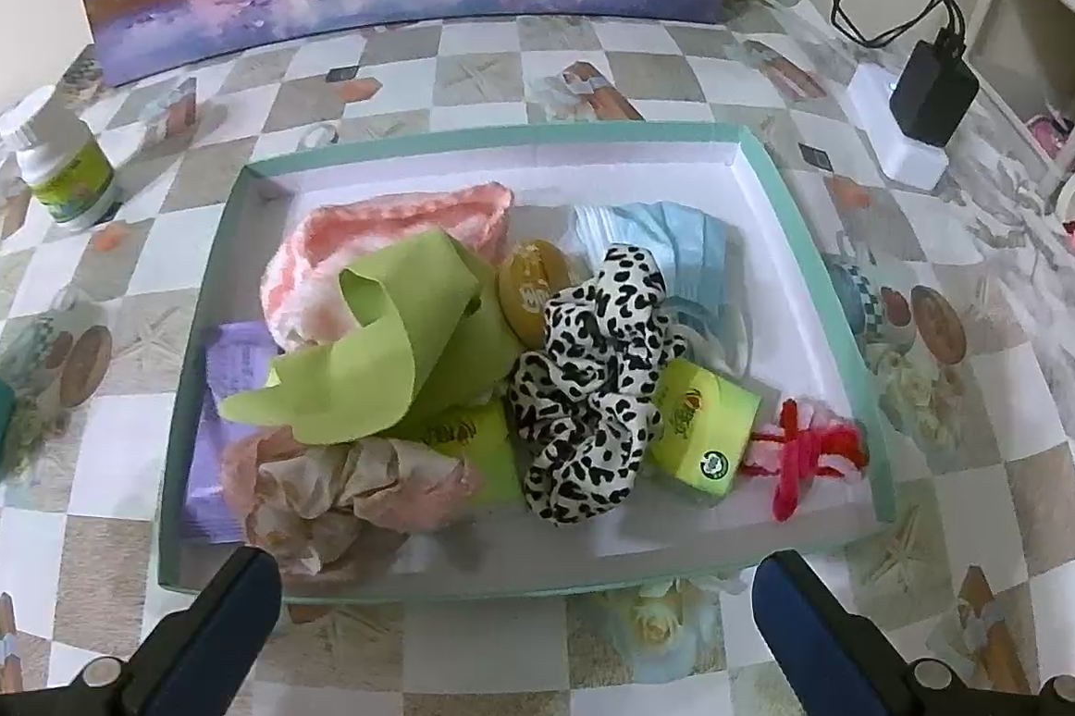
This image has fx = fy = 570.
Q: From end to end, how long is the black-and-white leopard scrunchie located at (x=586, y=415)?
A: Estimated 96 mm.
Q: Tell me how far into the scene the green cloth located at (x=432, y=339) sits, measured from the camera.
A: It's 163 mm away.
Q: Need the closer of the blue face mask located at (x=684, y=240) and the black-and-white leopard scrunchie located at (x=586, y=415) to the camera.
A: The black-and-white leopard scrunchie.
